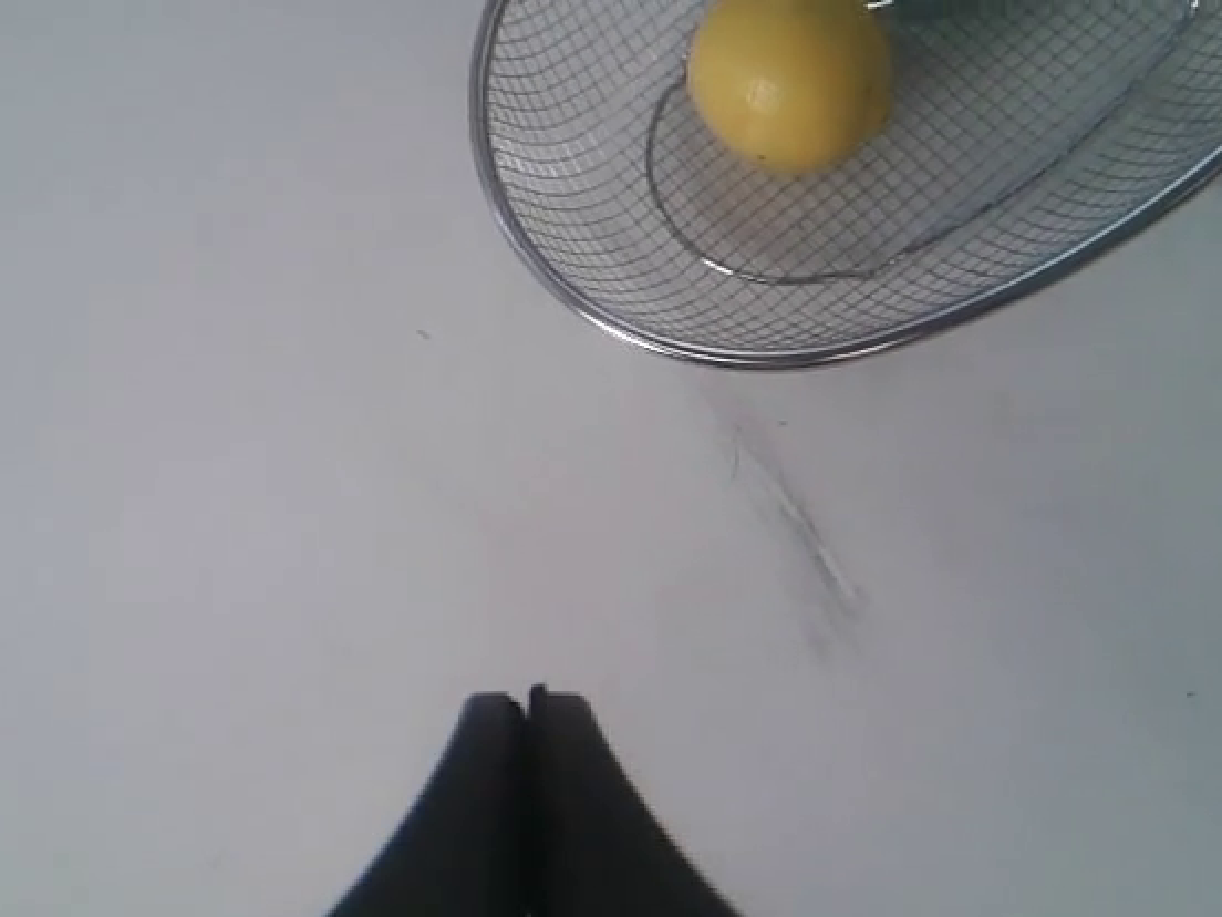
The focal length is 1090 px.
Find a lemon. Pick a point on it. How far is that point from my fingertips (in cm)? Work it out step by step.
Where the fingertips would meet: at (525, 772), depth ~ 12.0 cm
Lemon: at (791, 80), depth ~ 33.7 cm
Ahead = object depth - fingertip depth = 33.7 - 12.0 = 21.7 cm
Right of the fingertips ~ 8.5 cm
Down from the fingertips ~ -15.5 cm
Total distance = sqrt(ahead**2 + right**2 + down**2) = sqrt(21.7**2 + 8.5**2 + (-15.5)**2) = 28.0 cm
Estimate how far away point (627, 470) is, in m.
0.384
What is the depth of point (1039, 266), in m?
0.303
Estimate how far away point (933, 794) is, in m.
0.334
